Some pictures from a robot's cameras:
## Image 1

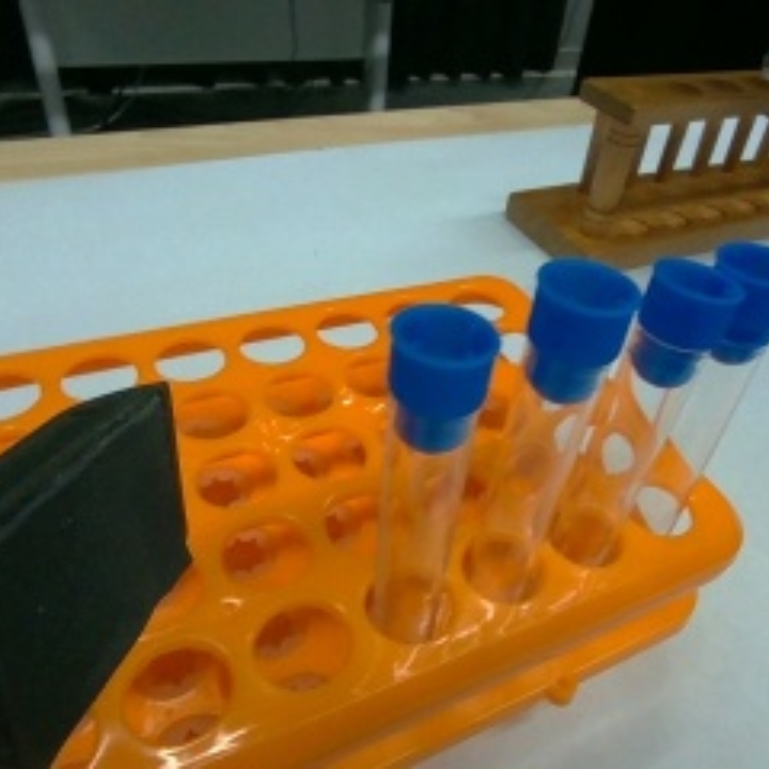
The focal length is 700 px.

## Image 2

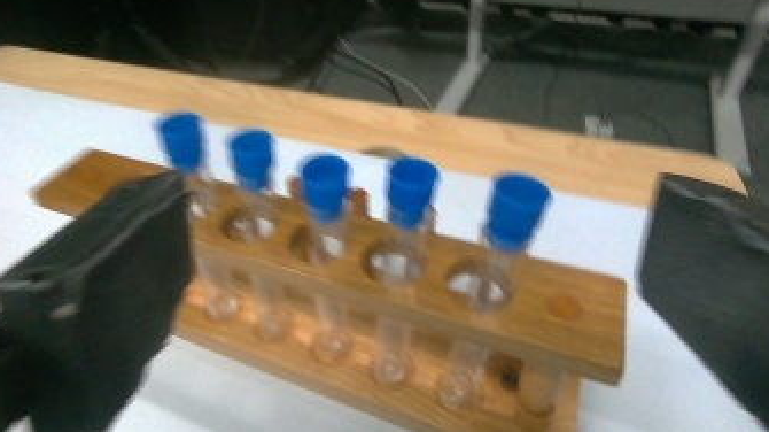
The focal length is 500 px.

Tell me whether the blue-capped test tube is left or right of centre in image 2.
left
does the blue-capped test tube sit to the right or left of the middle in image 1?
right
